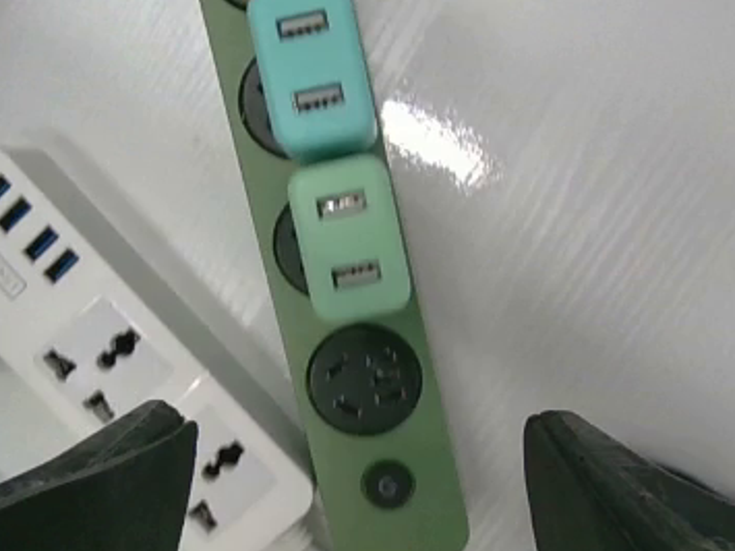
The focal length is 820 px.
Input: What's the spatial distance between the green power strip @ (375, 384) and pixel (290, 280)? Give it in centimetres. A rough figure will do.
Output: Around 4 centimetres.
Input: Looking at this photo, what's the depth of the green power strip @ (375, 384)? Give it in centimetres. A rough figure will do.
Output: About 26 centimetres from the camera.
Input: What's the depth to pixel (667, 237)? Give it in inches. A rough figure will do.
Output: Roughly 11 inches from the viewpoint.
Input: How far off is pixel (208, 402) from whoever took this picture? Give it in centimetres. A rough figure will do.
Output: About 26 centimetres.
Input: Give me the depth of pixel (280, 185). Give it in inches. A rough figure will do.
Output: Approximately 10 inches.
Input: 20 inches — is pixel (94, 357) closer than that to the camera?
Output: yes
